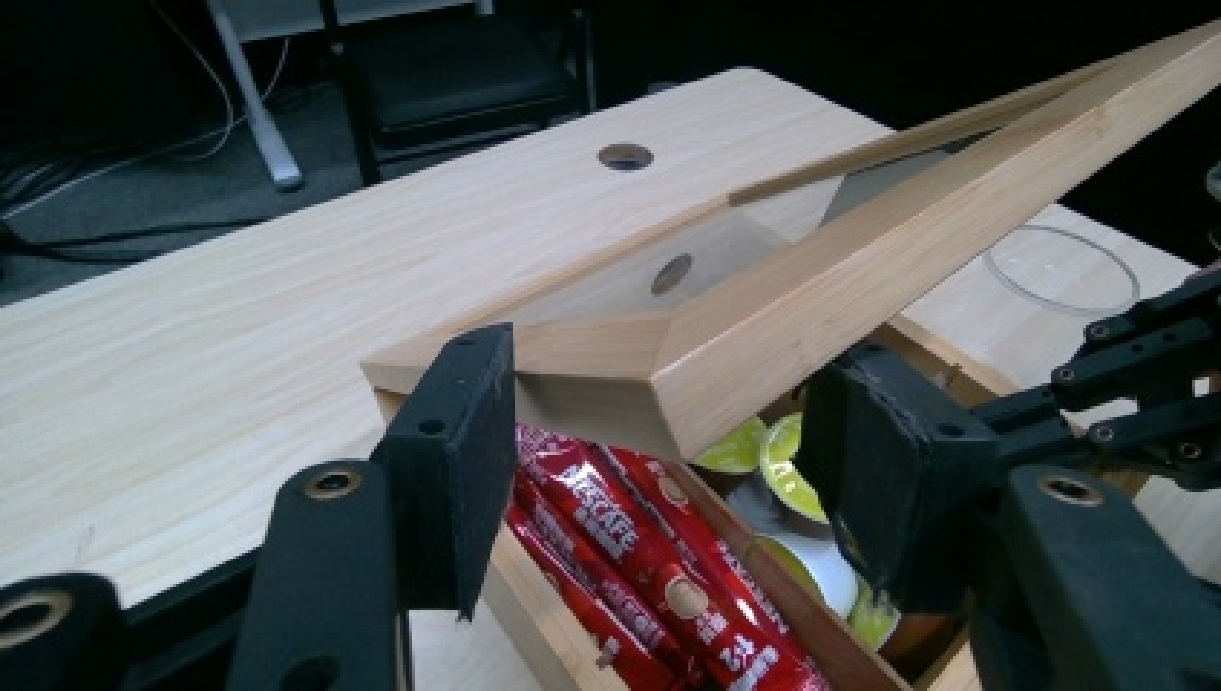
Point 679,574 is three inches above the work surface.
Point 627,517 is three inches above the work surface.
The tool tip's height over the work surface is eight inches.
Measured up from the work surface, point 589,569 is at three inches.
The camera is eleven inches above the work surface.
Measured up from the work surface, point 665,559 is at three inches.
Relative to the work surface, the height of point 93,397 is zero inches.
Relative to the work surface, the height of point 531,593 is three inches.
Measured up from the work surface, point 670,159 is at zero inches.
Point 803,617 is three inches above the work surface.
